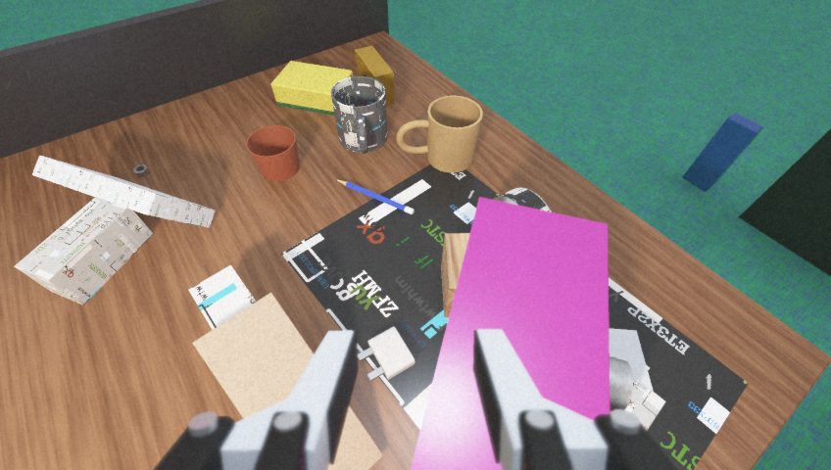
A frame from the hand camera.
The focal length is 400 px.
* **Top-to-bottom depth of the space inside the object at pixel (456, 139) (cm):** 7.2
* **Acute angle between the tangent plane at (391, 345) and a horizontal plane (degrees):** 0
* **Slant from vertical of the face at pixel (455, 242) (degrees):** 90
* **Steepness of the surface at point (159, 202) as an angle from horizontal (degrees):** 89
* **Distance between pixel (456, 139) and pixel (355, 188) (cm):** 14.5
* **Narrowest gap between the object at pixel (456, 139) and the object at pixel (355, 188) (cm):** 7.3
